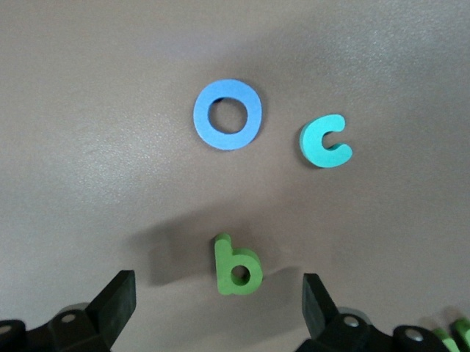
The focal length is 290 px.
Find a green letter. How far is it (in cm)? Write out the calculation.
Pixel: (229, 258)
Opposite edges: (216, 265), (259, 261)
Size in pixels = √((259 - 216)² + (265 - 261)²) = 43 px
Real size ≈ 2.3 cm
Depth = focal length · real size / size in pixels = 290 · 2.3 / 43 = 15.5 cm
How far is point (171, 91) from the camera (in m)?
0.140
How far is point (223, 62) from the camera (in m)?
0.136
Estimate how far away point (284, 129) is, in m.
0.141
